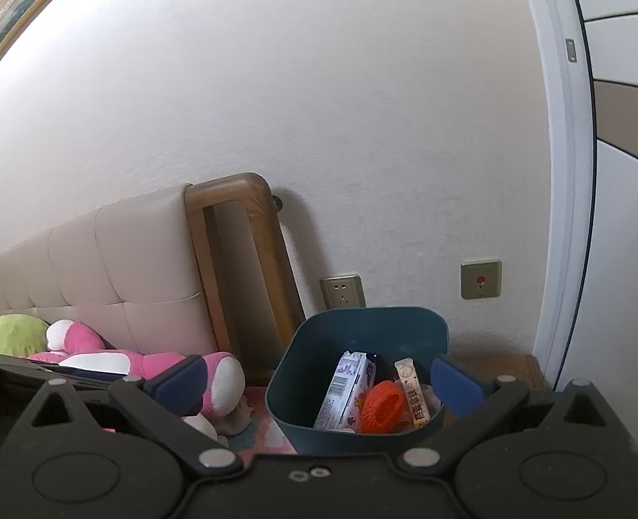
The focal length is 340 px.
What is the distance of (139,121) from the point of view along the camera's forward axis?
0.598 meters

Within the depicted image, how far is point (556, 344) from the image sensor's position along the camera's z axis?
0.626m

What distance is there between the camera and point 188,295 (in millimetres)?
637

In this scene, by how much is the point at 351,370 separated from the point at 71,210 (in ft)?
2.579

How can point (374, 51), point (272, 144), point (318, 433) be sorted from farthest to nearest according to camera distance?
point (272, 144), point (374, 51), point (318, 433)

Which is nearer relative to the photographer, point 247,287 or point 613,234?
point 613,234

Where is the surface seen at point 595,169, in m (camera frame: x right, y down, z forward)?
(0.451, -0.155, 0.422)

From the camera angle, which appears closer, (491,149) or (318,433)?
(318,433)

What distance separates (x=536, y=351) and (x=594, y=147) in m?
0.495

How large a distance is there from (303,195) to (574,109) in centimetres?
49.4

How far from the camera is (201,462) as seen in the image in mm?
53

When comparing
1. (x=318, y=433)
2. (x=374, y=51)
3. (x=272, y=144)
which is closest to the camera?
(x=318, y=433)

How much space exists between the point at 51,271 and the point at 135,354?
1.198 ft

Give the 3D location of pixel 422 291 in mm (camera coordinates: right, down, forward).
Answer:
(208, 63, 679)

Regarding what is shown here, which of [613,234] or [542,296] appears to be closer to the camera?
[613,234]

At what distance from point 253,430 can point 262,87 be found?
0.655 meters

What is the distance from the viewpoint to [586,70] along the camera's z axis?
35.4 centimetres

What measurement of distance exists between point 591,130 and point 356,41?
40.5 centimetres

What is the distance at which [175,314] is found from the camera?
0.654 meters

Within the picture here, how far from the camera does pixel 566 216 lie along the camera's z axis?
1.633 ft

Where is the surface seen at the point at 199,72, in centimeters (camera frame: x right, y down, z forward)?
(-21.5, -33.8, 53.7)

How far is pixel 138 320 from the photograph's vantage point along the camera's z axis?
685 mm

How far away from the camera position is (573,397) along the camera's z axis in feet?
0.226
